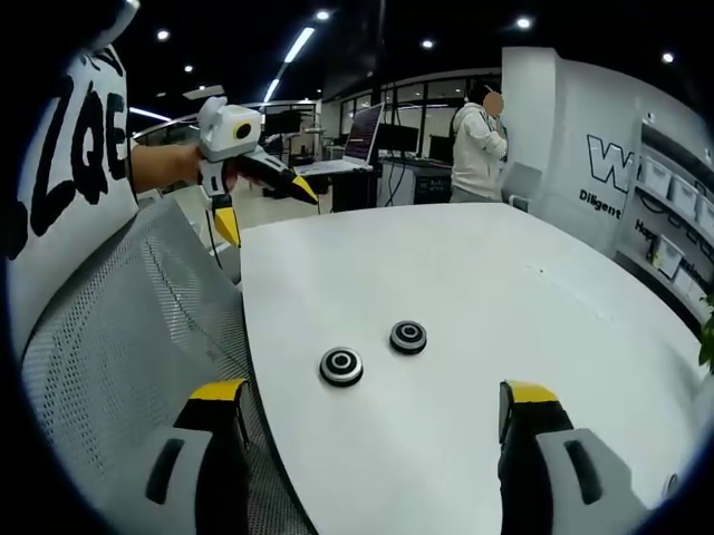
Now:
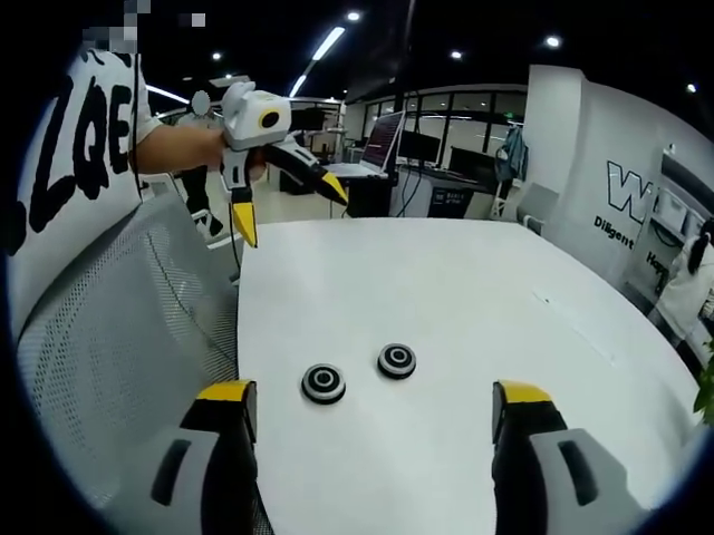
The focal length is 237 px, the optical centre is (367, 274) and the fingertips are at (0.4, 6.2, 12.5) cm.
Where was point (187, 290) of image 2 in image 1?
[191, 296]
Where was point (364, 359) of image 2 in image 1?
[376, 338]
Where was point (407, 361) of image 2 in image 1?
[418, 336]
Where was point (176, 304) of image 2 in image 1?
[180, 311]
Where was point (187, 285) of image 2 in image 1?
[190, 291]
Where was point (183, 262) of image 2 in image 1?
[184, 268]
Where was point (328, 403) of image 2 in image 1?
[347, 385]
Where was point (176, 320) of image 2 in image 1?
[185, 325]
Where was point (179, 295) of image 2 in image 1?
[181, 302]
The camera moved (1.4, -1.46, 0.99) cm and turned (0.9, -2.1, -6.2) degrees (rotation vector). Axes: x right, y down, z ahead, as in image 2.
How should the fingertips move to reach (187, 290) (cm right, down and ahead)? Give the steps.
Same point in image 1: (191, 296)
Lens distortion: too large to triangulate
Depth ≈ 23.0 cm
Right of the camera ≈ -22.0 cm
Down from the camera ≈ 1.9 cm
From the fingertips = (right, down, depth) - fingertips = (-22.0, 1.9, 23.0) - (0.4, 6.2, 12.5) = (-22.4, -4.3, 10.5) cm
Between the fingers? no
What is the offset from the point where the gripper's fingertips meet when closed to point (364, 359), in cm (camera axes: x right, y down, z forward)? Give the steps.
Same point in image 1: (376, 338)
Lens distortion: too large to triangulate
Depth ≈ 26.6 cm
Right of the camera ≈ -0.3 cm
Down from the camera ≈ 10.0 cm
From the fingertips = (right, down, depth) - fingertips = (-0.3, 10.0, 26.6) - (0.4, 6.2, 12.5) = (-0.7, 3.8, 14.1) cm
Between the fingers? no
